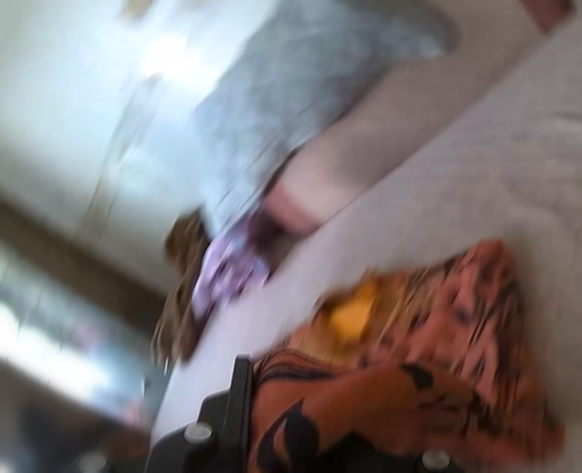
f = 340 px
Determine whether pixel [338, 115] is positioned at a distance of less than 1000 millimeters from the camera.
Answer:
yep
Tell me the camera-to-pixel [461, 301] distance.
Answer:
From the lens, pixel [461, 301] is about 286 millimeters away.
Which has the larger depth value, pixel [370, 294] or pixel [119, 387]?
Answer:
Looking at pixel [370, 294] and pixel [119, 387], the one further back is pixel [119, 387].
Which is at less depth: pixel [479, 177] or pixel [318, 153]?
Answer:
Of pixel [318, 153] and pixel [479, 177], the one nearer the lens is pixel [479, 177].
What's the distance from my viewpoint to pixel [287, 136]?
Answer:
Looking through the camera, pixel [287, 136] is about 604 millimeters away.
